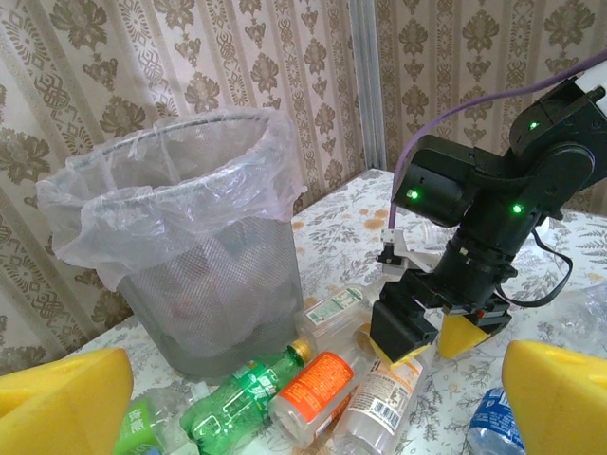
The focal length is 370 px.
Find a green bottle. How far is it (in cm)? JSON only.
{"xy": [226, 417], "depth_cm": 38.0}
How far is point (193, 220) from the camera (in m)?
0.323
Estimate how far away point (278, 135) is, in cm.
37.7
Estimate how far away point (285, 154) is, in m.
0.372
